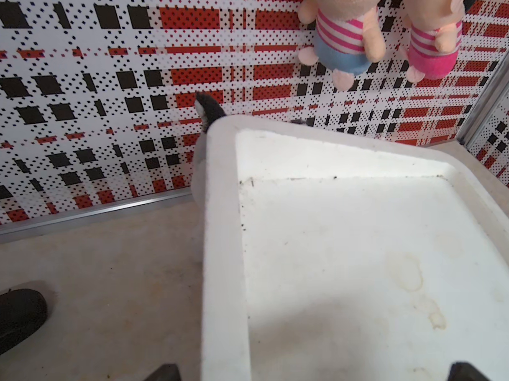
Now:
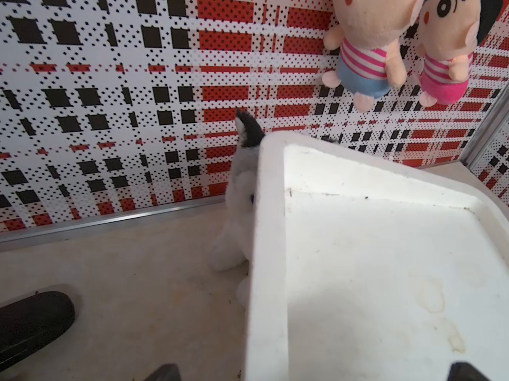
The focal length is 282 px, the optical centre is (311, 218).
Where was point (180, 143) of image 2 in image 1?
[154, 131]
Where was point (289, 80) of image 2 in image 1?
[265, 59]
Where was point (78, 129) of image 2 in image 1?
[42, 120]
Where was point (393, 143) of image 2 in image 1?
[385, 123]
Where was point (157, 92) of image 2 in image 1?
[122, 77]
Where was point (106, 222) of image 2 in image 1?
[85, 215]
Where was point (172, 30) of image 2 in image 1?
[130, 8]
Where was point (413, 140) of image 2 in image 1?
[406, 120]
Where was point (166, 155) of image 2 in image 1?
[140, 144]
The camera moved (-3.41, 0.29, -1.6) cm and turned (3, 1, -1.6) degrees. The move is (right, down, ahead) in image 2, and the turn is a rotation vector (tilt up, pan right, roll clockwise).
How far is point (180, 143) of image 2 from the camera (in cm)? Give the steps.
In image 1: (154, 131)
Lens distortion: small
With the camera's turn undone = (154, 131) rotated by (-3, -1, 1.6) degrees = (152, 142)
Parallax in x = 152 - 180 = -28 px
Pixels from centre = 152 - 311 = -159 px
Depth = (focal length * move right - pixels from centre * move ahead) / parallax = (282 * (-3.41) - (-159) * (-1.6)) / (-28) = (-961.62 - 254.4) / (-28) = -1216.02 / (-28) = 43.4 cm
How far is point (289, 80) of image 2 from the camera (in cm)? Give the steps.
In image 1: (265, 59)
Lens distortion: small, but non-square pixels can throw off triangulation
Depth ≈ 43.7 cm
